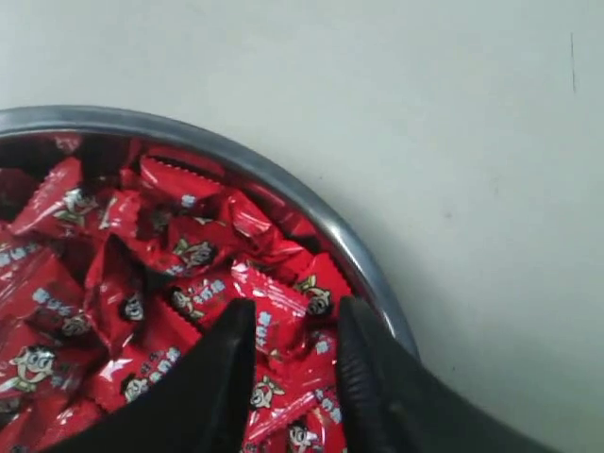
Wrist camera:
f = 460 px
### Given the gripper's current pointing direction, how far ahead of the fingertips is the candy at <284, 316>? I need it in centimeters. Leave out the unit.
3.2

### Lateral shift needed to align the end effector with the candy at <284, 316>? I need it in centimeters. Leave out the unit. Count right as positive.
-0.4

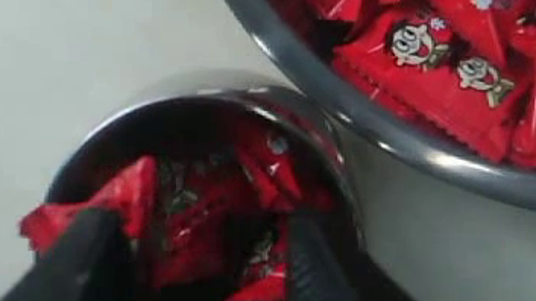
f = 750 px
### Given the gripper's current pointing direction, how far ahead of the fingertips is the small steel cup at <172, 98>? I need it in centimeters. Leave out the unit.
3.5

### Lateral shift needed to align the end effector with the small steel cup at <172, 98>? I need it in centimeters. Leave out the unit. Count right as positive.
-0.6

